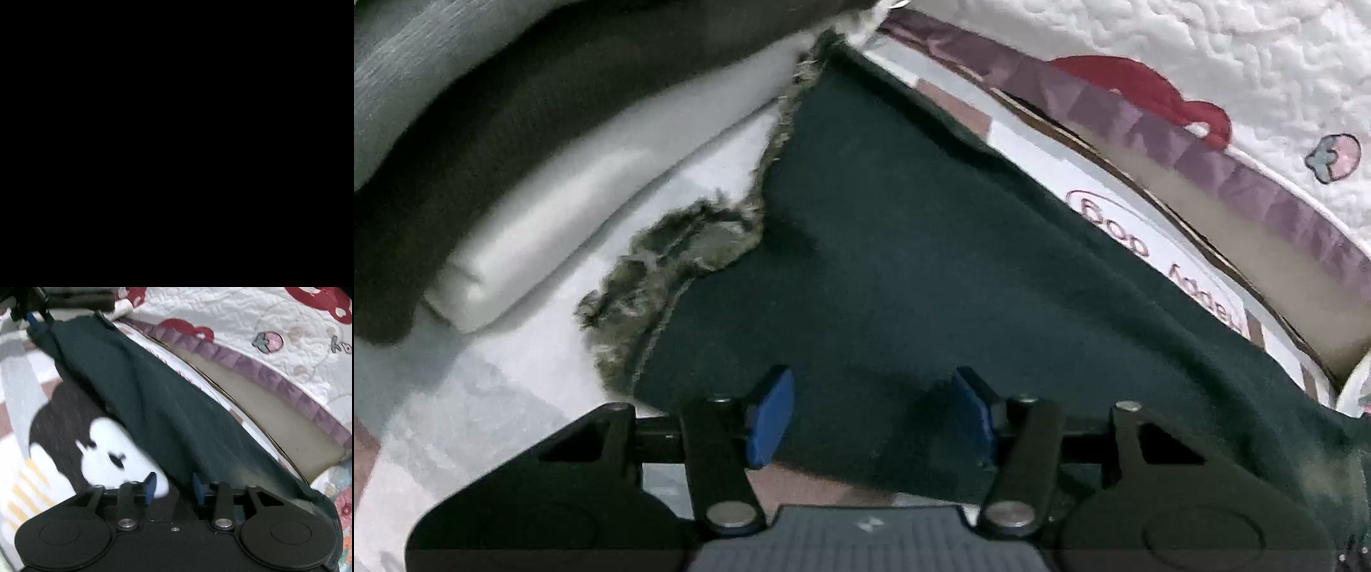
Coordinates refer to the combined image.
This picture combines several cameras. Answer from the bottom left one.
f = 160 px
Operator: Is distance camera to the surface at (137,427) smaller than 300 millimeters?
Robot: Yes
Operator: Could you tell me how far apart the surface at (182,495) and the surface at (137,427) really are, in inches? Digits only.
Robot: 3.8
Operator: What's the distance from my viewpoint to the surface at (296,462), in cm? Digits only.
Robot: 38.9
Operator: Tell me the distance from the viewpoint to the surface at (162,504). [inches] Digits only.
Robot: 6.4
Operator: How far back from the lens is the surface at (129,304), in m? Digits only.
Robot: 0.396
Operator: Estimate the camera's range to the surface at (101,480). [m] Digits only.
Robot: 0.149
